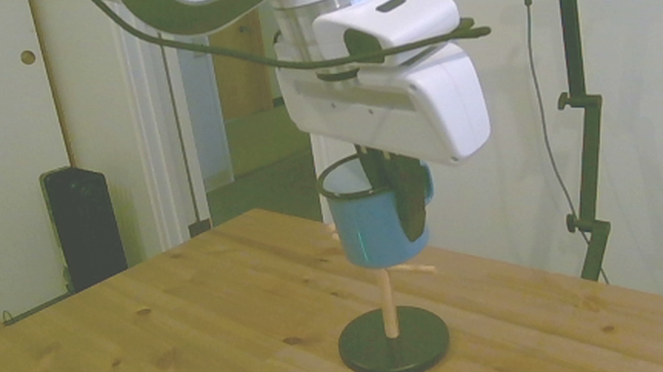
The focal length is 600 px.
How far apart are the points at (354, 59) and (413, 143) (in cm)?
7.5
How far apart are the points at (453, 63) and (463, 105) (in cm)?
2.7
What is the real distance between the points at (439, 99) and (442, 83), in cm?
1.0
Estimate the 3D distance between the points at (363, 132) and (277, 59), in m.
0.10
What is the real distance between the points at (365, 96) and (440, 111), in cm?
7.9
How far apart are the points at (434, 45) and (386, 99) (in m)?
0.06
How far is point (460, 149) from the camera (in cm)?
39.3
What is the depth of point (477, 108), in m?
0.40
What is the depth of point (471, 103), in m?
0.39
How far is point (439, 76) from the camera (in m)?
0.38
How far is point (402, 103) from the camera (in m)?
0.41
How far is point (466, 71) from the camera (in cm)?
38.9
